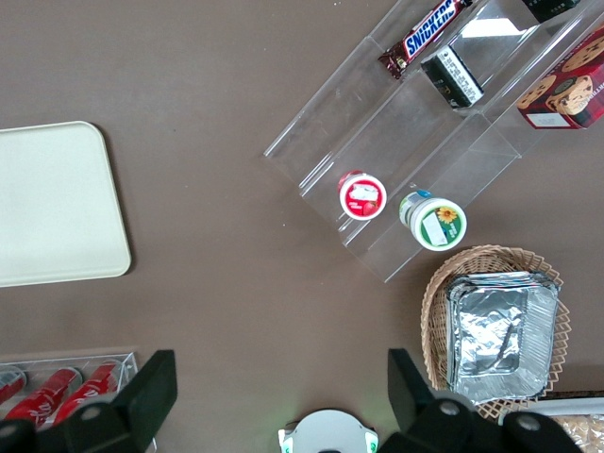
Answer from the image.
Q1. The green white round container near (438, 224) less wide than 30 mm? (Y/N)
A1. N.

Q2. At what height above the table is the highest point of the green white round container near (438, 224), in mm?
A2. 234 mm.

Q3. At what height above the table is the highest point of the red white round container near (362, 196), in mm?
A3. 167 mm.

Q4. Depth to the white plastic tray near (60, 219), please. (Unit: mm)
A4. 621 mm.

